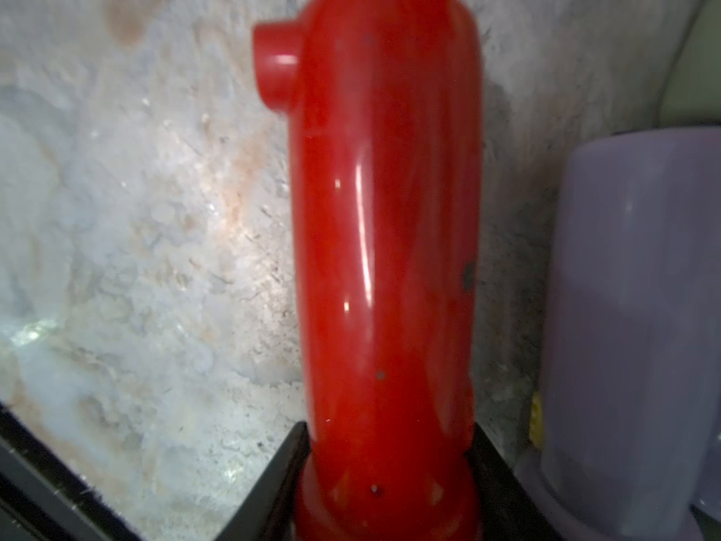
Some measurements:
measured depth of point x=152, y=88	8.2 cm.
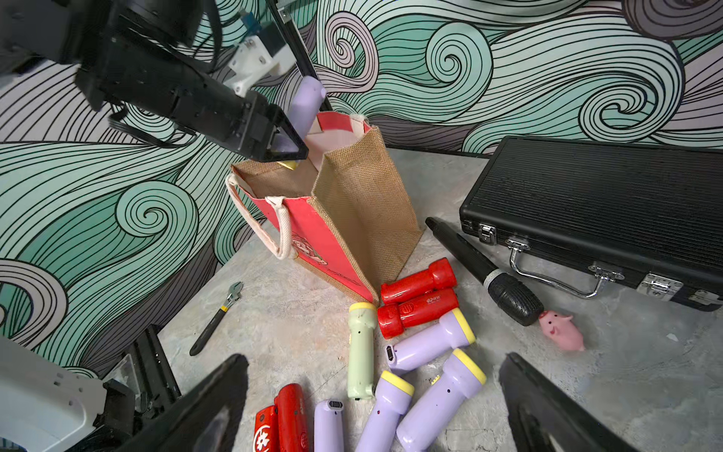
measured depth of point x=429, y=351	35.0 cm.
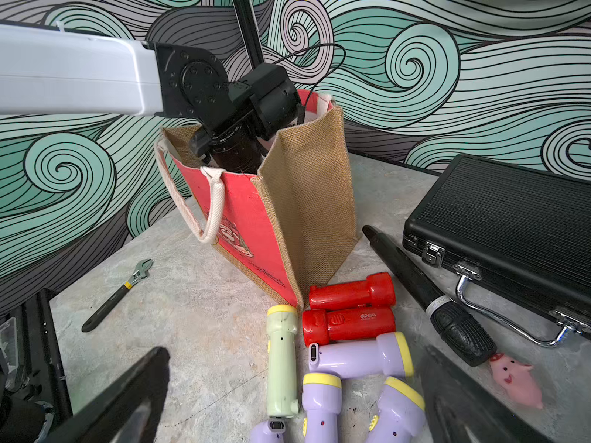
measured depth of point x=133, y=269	53.0 cm.
